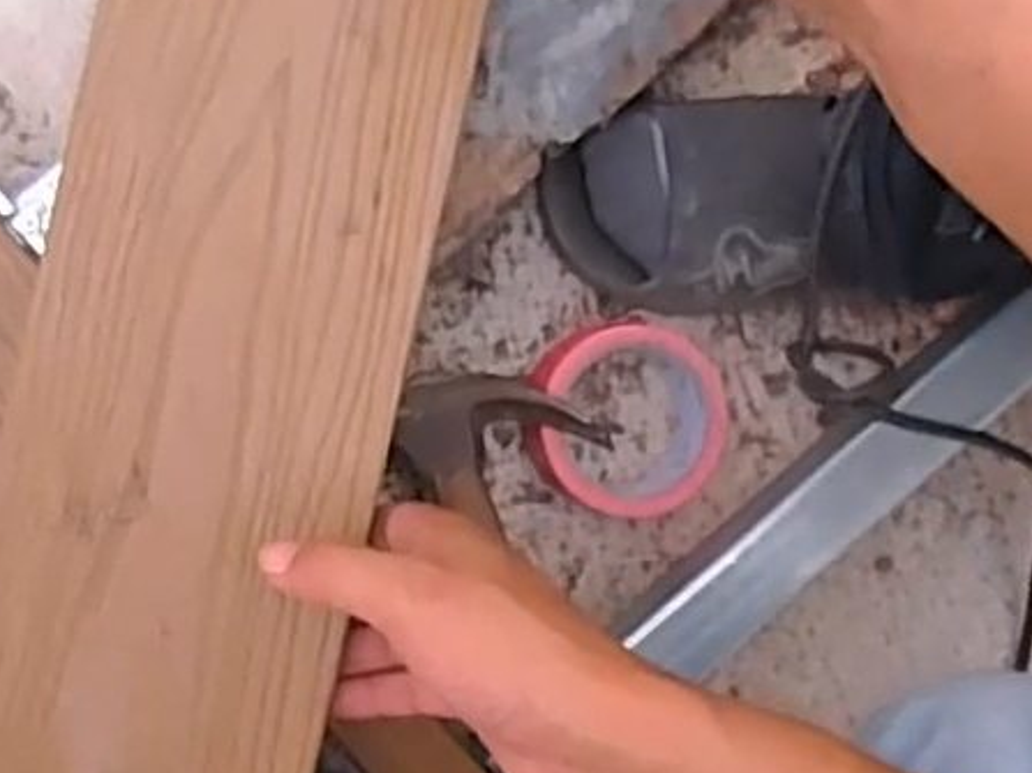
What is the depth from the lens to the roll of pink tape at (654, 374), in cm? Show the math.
Opposite edges: (638, 317), (638, 526)
Actual size parallel to the image plane ≈ 10.9 cm
Size in the image = 526 − 317 = 209 px
Focal length ≈ 1370 px
Depth = focal length × actual size ÷ size in the image = 1370 × 10.9 ÷ 209 = 71.4 cm
